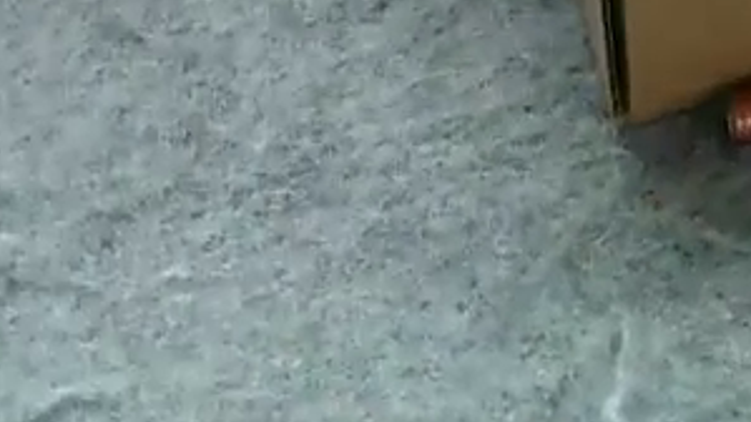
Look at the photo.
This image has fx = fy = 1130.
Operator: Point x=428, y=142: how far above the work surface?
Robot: It's 0 millimeters up.
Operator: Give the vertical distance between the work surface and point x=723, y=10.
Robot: It's 24 millimeters up.
